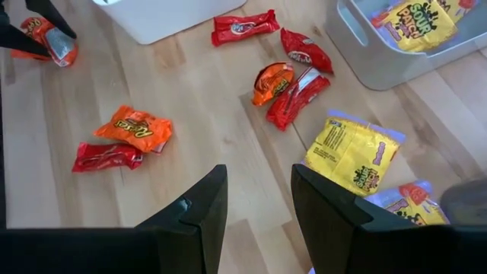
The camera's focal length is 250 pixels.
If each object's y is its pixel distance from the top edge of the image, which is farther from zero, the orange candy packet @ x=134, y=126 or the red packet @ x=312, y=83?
the orange candy packet
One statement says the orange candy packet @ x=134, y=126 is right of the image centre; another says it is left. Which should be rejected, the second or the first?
the first
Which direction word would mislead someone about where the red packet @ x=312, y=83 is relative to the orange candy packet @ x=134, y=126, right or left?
left
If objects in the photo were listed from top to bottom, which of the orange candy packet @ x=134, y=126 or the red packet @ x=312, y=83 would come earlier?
the red packet
